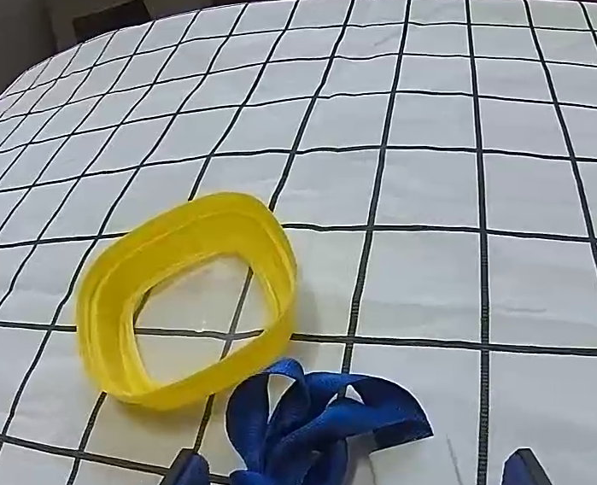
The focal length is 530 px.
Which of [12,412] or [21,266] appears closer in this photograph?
[12,412]

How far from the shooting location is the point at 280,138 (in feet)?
0.768

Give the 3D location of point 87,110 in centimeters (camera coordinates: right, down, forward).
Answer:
(-13.9, -9.1, 32.0)

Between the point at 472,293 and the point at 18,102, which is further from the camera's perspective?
the point at 18,102

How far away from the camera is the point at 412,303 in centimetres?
15.4

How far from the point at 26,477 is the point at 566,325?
0.565 ft

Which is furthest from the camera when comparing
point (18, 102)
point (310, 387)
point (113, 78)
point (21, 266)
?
point (18, 102)

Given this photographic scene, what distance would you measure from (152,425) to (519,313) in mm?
113

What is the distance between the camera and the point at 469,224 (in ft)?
0.567

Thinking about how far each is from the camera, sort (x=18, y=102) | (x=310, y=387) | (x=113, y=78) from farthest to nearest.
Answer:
(x=18, y=102), (x=113, y=78), (x=310, y=387)

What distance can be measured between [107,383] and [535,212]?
15.1cm

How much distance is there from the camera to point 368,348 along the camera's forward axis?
145 millimetres

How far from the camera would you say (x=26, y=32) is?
775 millimetres

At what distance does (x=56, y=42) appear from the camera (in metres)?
0.808

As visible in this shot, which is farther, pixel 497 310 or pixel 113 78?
pixel 113 78

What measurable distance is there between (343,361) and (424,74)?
0.170 m

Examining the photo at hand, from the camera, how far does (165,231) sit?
0.592 feet

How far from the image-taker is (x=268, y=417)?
122 mm

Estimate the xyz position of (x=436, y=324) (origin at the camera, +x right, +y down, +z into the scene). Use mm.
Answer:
(40, 23, 146)

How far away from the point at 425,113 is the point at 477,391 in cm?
13.9

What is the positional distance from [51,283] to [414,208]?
147 mm

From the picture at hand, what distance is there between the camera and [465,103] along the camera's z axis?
22.9 centimetres

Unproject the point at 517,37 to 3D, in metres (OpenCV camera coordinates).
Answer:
(0.124, -0.127, 0.275)
